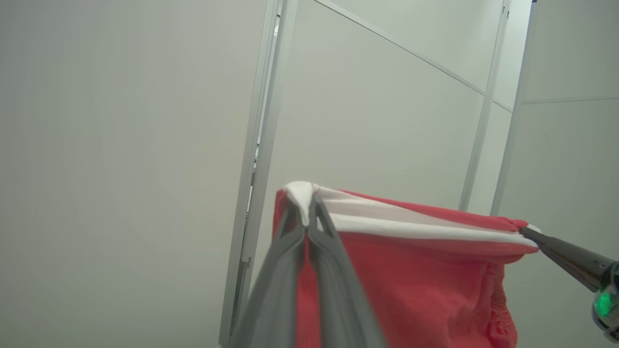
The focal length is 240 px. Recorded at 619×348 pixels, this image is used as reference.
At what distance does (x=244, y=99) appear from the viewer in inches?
23.13

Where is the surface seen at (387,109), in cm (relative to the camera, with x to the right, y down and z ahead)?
(26.5, -25.9, 80.7)

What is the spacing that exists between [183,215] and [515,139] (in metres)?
1.302

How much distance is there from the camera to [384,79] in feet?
2.530

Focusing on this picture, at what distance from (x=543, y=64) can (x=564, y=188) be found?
520 mm

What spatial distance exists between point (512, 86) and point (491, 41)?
0.236 metres

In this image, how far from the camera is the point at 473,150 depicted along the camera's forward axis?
1.091 m

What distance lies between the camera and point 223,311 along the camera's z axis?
0.669 meters

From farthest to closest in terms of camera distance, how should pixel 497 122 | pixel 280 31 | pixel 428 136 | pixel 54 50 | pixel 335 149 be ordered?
pixel 497 122 > pixel 428 136 > pixel 335 149 > pixel 280 31 > pixel 54 50

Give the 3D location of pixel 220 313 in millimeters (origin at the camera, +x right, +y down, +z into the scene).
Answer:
(-252, 364, 666)

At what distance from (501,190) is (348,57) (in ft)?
2.960

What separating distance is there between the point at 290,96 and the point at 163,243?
1.595 ft

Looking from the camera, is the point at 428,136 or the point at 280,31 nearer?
the point at 280,31

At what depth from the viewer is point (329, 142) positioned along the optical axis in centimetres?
72.8

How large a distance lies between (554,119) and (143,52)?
1.374m

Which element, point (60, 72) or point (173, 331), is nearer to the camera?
point (60, 72)

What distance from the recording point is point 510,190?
1003 millimetres

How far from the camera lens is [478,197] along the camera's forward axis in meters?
1.120

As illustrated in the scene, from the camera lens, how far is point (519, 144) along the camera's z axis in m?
0.988

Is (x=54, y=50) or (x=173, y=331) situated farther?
(x=173, y=331)

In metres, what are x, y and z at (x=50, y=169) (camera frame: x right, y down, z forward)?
(-0.493, -0.031, 0.428)

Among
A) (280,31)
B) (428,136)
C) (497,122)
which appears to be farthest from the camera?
(497,122)

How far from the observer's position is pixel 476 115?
41.88 inches
